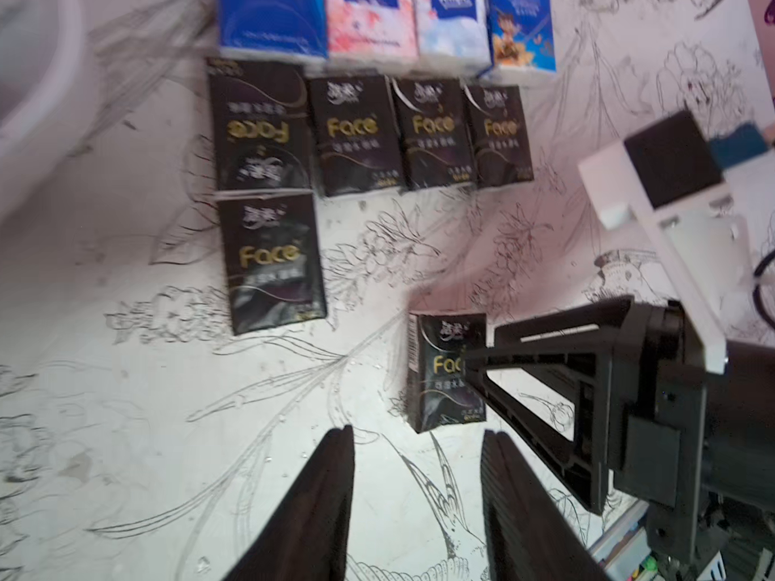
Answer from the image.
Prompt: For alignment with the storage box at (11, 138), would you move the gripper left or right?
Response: The answer is left.

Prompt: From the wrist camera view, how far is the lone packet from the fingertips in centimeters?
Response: I estimate 12.5 cm.

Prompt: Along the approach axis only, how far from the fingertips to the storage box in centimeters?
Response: The storage box is 6.0 cm ahead.

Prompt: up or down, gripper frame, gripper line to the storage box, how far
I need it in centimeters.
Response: Approximately 5.9 cm up.

